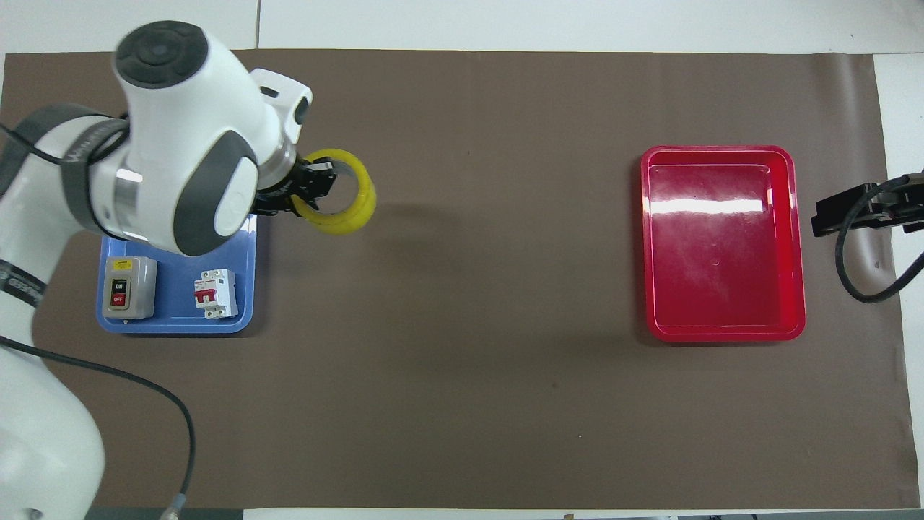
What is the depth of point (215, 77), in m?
0.373
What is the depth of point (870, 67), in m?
0.893
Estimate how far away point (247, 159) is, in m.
0.396
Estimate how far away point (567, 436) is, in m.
0.823
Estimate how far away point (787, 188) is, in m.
0.848
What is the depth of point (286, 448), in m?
0.819
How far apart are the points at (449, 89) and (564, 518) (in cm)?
75.8
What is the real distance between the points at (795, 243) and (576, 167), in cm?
38.5
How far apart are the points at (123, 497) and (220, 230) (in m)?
0.694
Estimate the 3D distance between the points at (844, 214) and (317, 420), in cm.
76.7
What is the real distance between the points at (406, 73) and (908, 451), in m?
1.062
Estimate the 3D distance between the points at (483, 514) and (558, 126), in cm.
67.5
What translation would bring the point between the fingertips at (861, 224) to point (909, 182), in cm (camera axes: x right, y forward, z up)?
-2.5, -8.2, 3.1
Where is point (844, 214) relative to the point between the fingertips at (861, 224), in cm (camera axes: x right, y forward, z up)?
-7.4, -7.3, 0.4
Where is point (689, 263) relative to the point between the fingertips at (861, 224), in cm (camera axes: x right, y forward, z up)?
-1.6, 34.6, -4.1
